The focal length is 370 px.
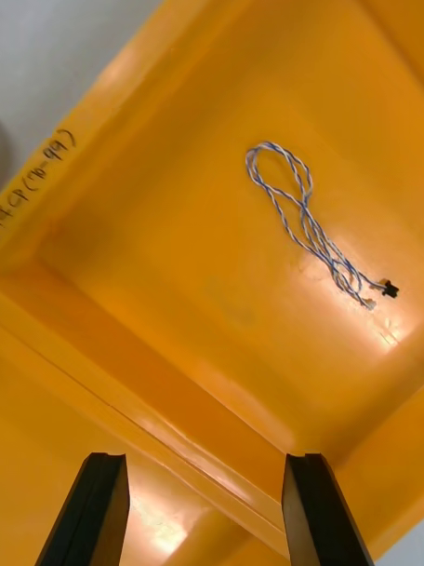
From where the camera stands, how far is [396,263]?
0.916 feet

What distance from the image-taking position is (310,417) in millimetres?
306

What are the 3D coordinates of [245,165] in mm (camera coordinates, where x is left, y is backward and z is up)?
(-23, -251, 80)

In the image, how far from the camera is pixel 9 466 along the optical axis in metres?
0.29

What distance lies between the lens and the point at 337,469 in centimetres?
31.9

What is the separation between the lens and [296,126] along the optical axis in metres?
0.25

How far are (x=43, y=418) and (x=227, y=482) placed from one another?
0.15 meters

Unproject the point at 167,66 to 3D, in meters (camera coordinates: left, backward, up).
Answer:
(0.022, -0.186, 0.110)

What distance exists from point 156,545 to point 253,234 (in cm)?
28.6

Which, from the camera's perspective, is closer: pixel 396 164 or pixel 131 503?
pixel 396 164

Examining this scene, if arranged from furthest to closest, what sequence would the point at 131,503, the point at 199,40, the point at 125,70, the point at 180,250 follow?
the point at 131,503 > the point at 180,250 > the point at 199,40 > the point at 125,70

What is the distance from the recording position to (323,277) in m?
0.28

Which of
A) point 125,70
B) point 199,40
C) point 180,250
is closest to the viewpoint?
point 125,70

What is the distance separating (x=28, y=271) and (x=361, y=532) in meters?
0.30

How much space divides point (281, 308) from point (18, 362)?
0.590 feet

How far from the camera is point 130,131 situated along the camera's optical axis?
0.24 meters

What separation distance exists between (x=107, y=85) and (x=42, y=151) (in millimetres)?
45

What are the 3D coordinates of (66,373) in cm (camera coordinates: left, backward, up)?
(8.3, -20.7, -5.2)

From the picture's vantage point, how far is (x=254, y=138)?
248 millimetres

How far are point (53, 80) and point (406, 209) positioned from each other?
258 mm

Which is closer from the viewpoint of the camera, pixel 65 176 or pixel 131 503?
pixel 65 176

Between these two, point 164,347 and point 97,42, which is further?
point 164,347

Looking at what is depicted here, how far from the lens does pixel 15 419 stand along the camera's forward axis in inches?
10.97
